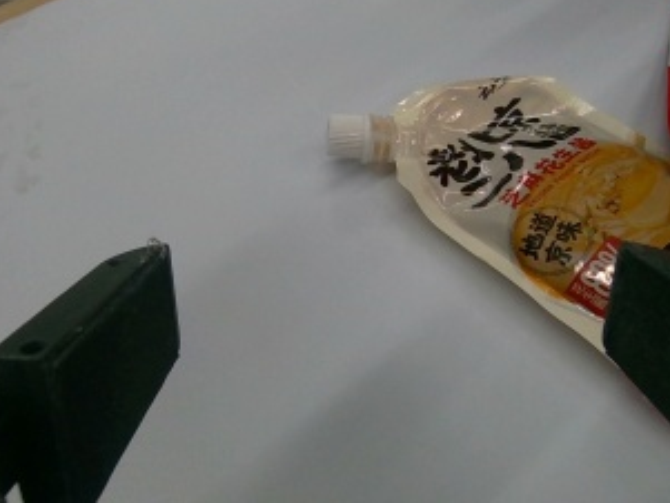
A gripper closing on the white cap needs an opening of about seventeen millimetres.
